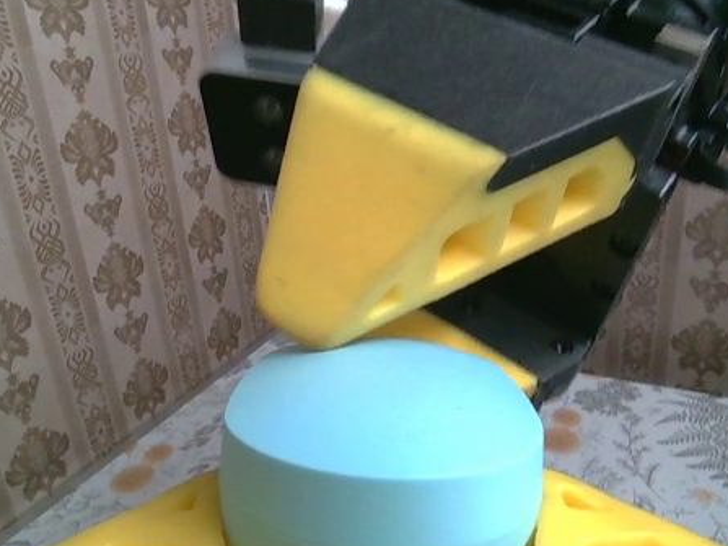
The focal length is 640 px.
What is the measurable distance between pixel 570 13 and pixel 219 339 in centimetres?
75.4

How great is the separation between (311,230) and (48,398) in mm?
607

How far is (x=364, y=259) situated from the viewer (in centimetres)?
8.8

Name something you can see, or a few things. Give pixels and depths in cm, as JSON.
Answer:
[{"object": "closed charging case", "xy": [377, 455], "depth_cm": 6.4}]

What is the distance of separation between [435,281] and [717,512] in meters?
0.531

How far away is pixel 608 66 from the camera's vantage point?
9.6cm

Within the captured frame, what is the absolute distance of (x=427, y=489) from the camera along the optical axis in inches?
2.42

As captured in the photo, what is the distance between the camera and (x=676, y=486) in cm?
53.8

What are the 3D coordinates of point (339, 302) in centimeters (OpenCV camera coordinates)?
(-0.3, 0.4, 9.0)

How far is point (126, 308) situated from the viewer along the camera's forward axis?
682mm

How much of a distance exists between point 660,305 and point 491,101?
0.703 meters

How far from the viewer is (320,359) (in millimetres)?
87

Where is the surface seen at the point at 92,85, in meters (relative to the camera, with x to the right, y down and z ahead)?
(-0.264, -0.182, 0.615)

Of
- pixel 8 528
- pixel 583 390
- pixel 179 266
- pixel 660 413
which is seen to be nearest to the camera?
pixel 8 528

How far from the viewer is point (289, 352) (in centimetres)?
9.1

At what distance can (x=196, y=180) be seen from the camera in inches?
29.71

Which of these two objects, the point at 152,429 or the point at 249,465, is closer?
the point at 249,465

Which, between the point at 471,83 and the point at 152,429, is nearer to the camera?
the point at 471,83
